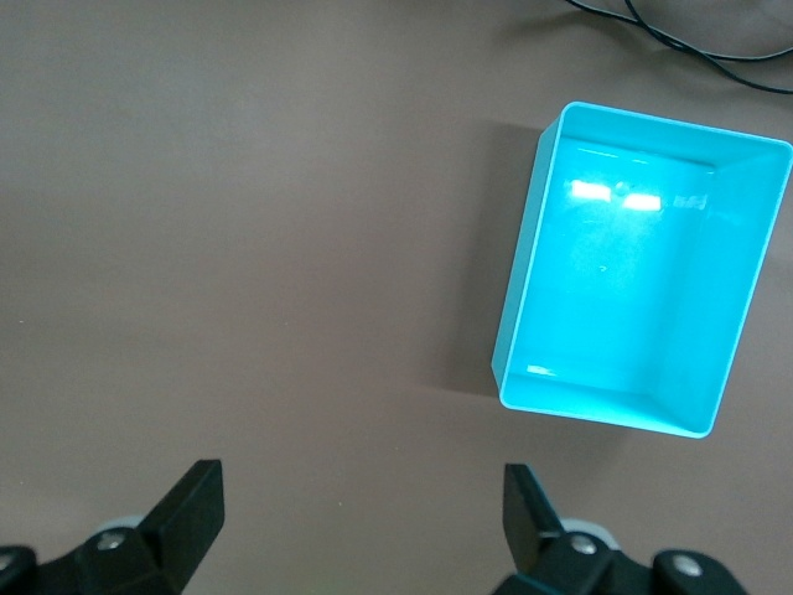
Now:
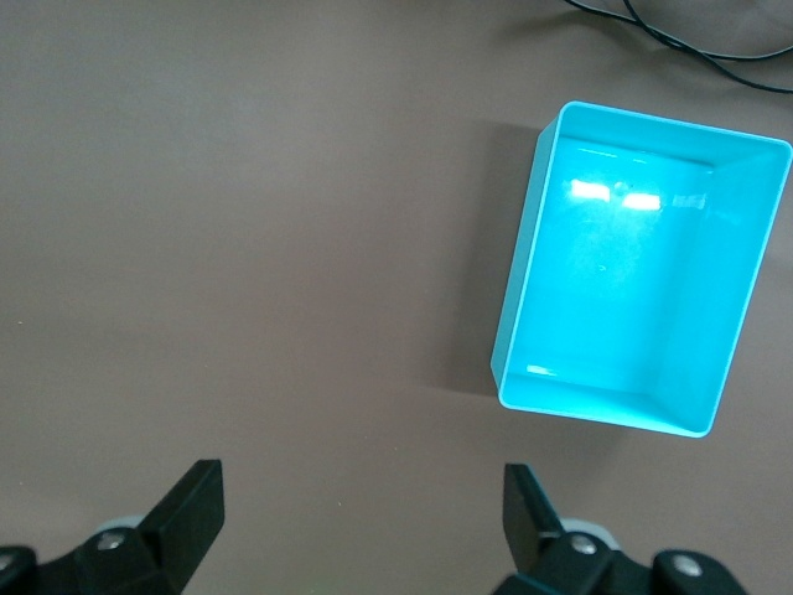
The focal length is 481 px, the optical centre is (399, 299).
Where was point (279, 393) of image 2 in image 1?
[280, 393]
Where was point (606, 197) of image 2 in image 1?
[607, 198]
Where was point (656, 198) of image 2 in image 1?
[656, 199]
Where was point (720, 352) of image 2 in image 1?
[721, 353]
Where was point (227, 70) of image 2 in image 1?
[228, 69]
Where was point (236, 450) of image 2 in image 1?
[236, 450]
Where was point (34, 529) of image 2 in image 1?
[34, 529]
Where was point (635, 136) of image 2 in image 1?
[636, 137]
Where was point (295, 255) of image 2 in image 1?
[296, 255]
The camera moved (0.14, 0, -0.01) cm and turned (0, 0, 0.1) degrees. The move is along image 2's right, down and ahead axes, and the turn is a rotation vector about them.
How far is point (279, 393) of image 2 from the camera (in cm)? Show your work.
Match in image 1: (280, 393)
Lens distortion: small
Corrected for the turn = (280, 393) rotated by (0, 0, -0.1) degrees = (280, 393)
Shift in x = 280 - 279 = 1 px, too small to triangulate
Depth ≈ 61.8 cm
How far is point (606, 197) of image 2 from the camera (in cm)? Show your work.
Match in image 1: (607, 198)
Lens distortion: small
Corrected for the turn = (607, 198) rotated by (0, 0, -0.1) degrees = (607, 198)
Shift in x = 607 - 606 = 1 px, too small to triangulate
Depth ≈ 57.9 cm
